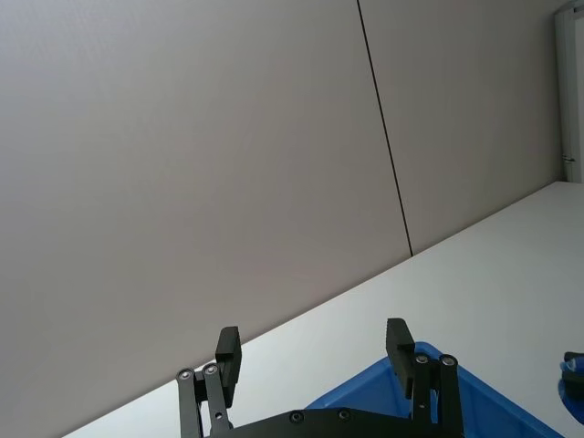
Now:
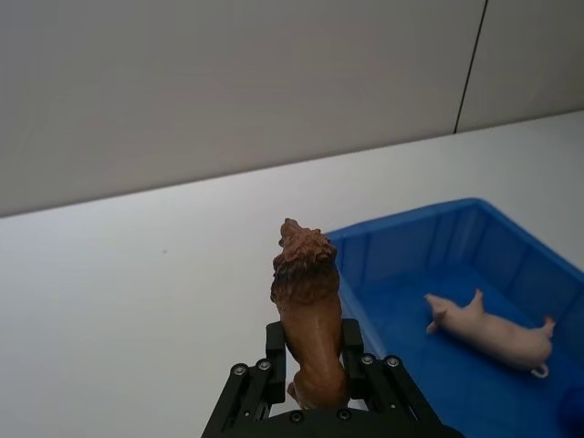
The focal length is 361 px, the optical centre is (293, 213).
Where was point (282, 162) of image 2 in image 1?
[262, 331]
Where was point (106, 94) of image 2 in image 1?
[94, 325]
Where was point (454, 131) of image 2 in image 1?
[411, 254]
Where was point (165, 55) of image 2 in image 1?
[138, 279]
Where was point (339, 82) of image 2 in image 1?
[291, 250]
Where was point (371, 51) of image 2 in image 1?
[310, 219]
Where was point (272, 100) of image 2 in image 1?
[237, 284]
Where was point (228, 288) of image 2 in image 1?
out of view
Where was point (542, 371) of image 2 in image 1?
out of view
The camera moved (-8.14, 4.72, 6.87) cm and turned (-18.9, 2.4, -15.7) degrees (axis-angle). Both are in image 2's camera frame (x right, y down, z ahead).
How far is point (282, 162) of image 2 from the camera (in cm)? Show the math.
Same point in image 1: (262, 331)
Lens distortion: small
Corrected for the turn = (262, 331) rotated by (18.9, -2.4, 15.7) degrees = (235, 196)
Parallax in x = 235 − 282 = -47 px
Pixels from centre = 235 − 293 = -58 px
Depth = (focal length × move right − pixels from centre × move ahead) ÷ parallax = (361 × (-8.14) − (-58) × 6.87) ÷ (-47) = (-2938.54 − (-398.46)) ÷ (-47) = -2540.08 ÷ (-47) = 54.0 cm
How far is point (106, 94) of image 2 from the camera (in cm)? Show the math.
Same point in image 1: (94, 325)
Lens distortion: small
Corrected for the turn = (94, 325) rotated by (18.9, -2.4, 15.7) degrees = (72, 146)
Parallax in y = 146 − 94 = 52 px
Pixels from centre = 146 − 213 = -67 px
Depth = (focal length × move down − pixels from centre × move ahead) ÷ parallax = (361 × 4.72 − (-67) × 6.87) ÷ 52 = (1703.92 − (-460.29)) ÷ 52 = 2164.21 ÷ 52 = 41.6 cm
